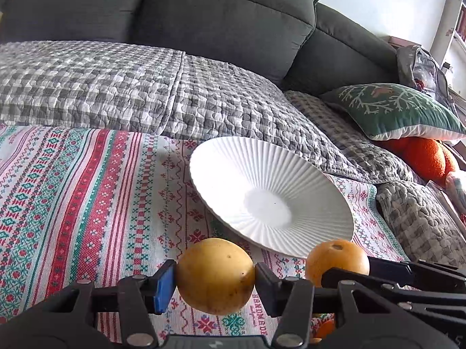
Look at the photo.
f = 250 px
- The yellow round fruit at column 215, row 276 from the green cushion at column 393, row 110, distance? (Unit: inches) Roughly is fine. Leave out the unit.
= 24
- Not the length, the width: how wide is the yellow round fruit? (Unit: inches) Roughly is fine. Leave out the unit.
= 2
- Which is further off, the yellow round fruit or the white ribbed plate?
= white ribbed plate
- What depth would a depth sensor at the camera report for the green cushion? (Unit: inches) Roughly is fine. Leave out the unit.
= 18
